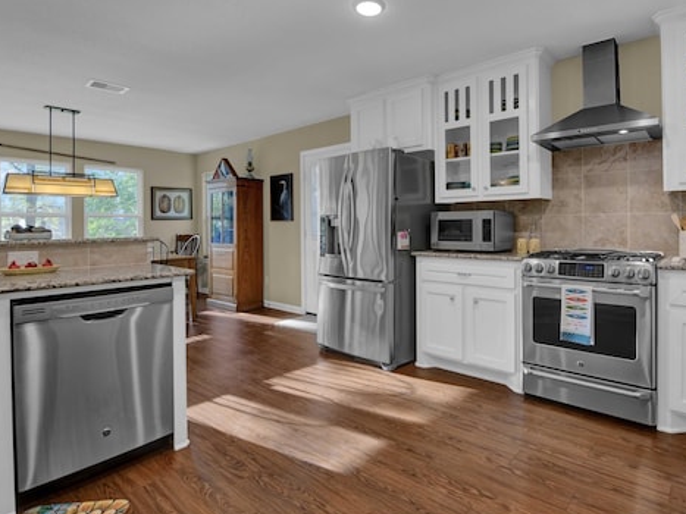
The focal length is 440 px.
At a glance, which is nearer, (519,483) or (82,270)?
(519,483)

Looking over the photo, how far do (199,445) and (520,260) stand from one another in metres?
2.26

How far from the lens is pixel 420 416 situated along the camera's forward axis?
275cm

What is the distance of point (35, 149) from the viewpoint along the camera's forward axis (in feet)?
21.1

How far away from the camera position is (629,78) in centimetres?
292

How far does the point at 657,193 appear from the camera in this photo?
2823mm

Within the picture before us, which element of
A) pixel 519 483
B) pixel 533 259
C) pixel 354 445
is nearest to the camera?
pixel 519 483

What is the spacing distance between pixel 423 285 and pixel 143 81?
10.0ft

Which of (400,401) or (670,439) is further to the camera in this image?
(400,401)

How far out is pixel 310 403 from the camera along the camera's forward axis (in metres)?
3.04

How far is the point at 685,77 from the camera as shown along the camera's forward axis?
8.05 feet

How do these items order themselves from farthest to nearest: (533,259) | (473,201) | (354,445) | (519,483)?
1. (473,201)
2. (533,259)
3. (354,445)
4. (519,483)

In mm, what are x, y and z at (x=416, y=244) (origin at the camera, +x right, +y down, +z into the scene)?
(643, -111, 3784)

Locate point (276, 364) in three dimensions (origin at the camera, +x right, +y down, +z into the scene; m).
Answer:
(-0.54, 0.90, 3.88)

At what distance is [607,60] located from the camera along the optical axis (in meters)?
2.84

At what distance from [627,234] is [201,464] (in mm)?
3036

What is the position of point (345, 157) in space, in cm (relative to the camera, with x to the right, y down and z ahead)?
(4, -88, 391)

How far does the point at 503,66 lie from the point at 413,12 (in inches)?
41.4

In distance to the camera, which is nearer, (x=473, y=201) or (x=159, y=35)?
(x=159, y=35)

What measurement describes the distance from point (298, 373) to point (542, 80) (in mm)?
2962

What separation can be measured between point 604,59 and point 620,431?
2417 millimetres

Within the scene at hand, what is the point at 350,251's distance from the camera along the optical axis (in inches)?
154

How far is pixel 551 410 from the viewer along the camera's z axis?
2.75 metres
